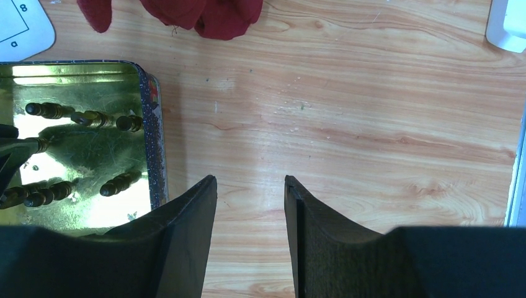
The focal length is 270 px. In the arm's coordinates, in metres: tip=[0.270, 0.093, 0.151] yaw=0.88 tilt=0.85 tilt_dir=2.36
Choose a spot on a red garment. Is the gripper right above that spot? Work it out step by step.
Red garment: pixel (221, 18)
Going straight down, the gripper lands at: (242, 162)
Error right in the picture ≈ -0.020 m
Error up in the picture ≈ 0.136 m
Picture right, in the arm's axes = (cos(yaw), sin(yaw)) = (cos(0.88), sin(0.88)) = (0.637, 0.771)
Picture up, in the arm's axes = (-sin(yaw), cos(yaw)) = (-0.771, 0.637)
Move = error right × picture right + error up × picture up = -0.020 × (0.637, 0.771) + 0.136 × (-0.771, 0.637) = (-0.118, 0.071) m
New position = tip + move = (0.270, 0.093) + (-0.118, 0.071) = (0.152, 0.164) m
Distance to move = √((-0.118)² + 0.071²) = 0.138 m
Lined up (within 0.02 m)? 0.138 ≥ 0.02, so no
